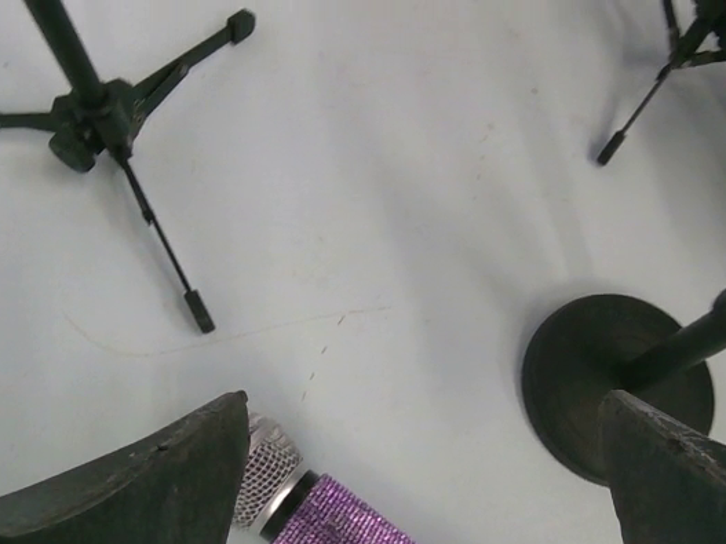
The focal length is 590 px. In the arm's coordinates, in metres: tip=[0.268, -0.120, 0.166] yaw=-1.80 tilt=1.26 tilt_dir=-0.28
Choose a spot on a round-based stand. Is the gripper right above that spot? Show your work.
Round-based stand: pixel (606, 327)
Where the gripper would land: (378, 488)
Offset right in the image ≈ 0.122 m
Offset up in the image ≈ 0.088 m
Image right, in the arm's axes = (cos(yaw), sin(yaw)) = (cos(-1.80), sin(-1.80)) = (-0.227, -0.974)
Image up, in the arm's axes = (-sin(yaw), cos(yaw)) = (0.974, -0.227)
Move = offset right × image right + offset up × image up = 0.122 × (-0.227, -0.974) + 0.088 × (0.974, -0.227) = (0.058, -0.139) m
Goal = tip + move = (0.268, -0.120) + (0.058, -0.139) = (0.326, -0.259) m
Length of the move = √(0.058² + (-0.139)²) = 0.151 m
Lined up (within 0.02 m)? 0.151 ≥ 0.02, so no
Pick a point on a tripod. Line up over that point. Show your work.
Tripod: pixel (95, 120)
Where the gripper would land: (378, 488)
Offset right in the image ≈ -0.150 m
Offset up in the image ≈ 0.169 m
Image right, in the arm's axes = (cos(yaw), sin(yaw)) = (cos(-1.80), sin(-1.80)) = (-0.227, -0.974)
Image up, in the arm's axes = (-sin(yaw), cos(yaw)) = (0.974, -0.227)
Move = offset right × image right + offset up × image up = -0.150 × (-0.227, -0.974) + 0.169 × (0.974, -0.227) = (0.199, 0.108) m
Goal = tip + move = (0.268, -0.120) + (0.199, 0.108) = (0.467, -0.012) m
Length of the move = √(0.199² + 0.108²) = 0.226 m
Lined up already (within 0.02 m)? 0.226 ≥ 0.02, so no
